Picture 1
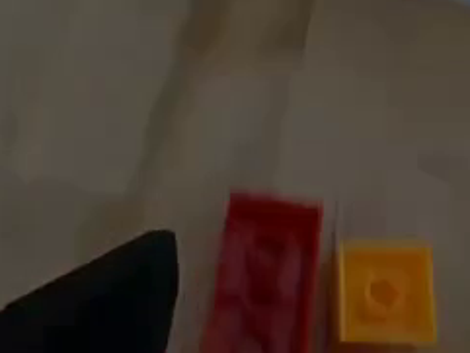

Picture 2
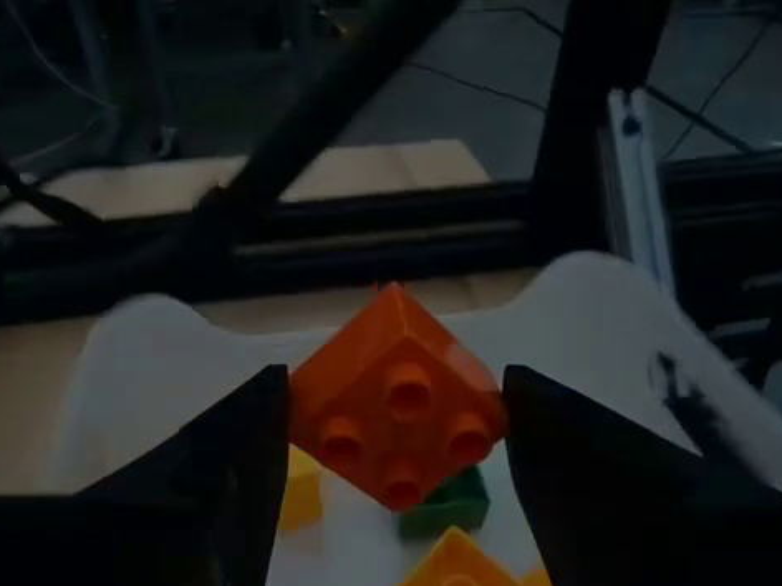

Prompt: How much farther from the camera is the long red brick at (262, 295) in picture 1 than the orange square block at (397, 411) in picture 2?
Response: 10.4 centimeters

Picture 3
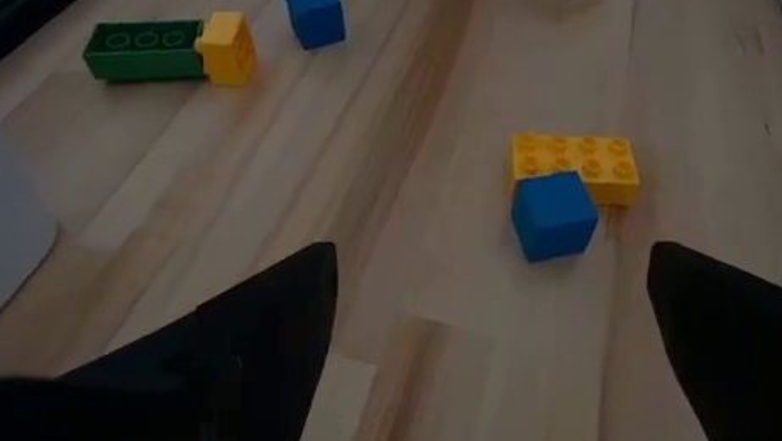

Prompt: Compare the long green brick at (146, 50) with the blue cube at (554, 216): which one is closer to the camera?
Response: the blue cube

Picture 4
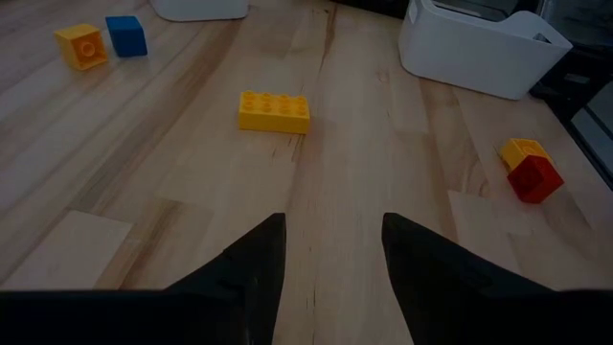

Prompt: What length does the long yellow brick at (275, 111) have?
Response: 6.3 centimeters

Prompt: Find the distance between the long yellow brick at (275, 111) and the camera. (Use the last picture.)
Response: 28.0 centimeters

